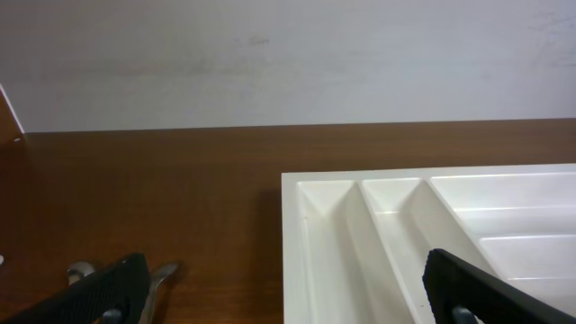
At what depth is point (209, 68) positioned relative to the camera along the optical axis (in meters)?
0.548

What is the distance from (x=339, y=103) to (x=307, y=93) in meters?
0.069

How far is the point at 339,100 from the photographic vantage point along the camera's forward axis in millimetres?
588

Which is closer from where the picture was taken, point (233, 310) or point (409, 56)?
point (233, 310)

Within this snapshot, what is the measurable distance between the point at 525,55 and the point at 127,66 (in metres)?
0.757

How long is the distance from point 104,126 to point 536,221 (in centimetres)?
73.4

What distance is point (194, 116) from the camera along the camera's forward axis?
0.592m

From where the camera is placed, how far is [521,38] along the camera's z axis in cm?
54.3

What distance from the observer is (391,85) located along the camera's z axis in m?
0.577

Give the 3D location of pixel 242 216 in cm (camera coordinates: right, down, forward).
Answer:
(-5.9, 6.8, 37.0)

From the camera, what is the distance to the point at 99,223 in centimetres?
36.3

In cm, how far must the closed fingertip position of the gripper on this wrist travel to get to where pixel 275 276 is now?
21.3

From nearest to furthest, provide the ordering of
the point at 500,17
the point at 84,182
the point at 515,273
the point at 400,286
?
the point at 400,286
the point at 515,273
the point at 84,182
the point at 500,17

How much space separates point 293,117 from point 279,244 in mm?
330

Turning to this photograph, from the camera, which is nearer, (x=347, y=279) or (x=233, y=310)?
(x=233, y=310)

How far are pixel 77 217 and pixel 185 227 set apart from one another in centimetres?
14.8

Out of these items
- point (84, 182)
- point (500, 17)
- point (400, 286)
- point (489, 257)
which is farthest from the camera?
point (500, 17)

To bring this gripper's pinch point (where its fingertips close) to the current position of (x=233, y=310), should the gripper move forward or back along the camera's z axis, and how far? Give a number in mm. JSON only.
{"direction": "forward", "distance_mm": 167}

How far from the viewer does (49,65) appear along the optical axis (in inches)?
20.98

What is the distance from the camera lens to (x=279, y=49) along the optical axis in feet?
1.761

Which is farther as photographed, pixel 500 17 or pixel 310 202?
pixel 500 17

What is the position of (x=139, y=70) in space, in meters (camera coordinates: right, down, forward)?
(-0.281, -0.173, 0.545)

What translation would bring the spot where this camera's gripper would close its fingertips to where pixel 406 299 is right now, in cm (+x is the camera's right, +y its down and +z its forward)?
(8.8, 6.8, 12.2)

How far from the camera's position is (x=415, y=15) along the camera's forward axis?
519mm

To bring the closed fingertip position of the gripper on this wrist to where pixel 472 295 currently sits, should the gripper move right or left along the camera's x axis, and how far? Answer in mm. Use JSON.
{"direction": "right", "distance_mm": 47}

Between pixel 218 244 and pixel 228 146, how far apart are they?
0.241 m

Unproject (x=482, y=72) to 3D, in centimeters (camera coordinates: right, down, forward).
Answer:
(38.1, -17.8, 57.1)
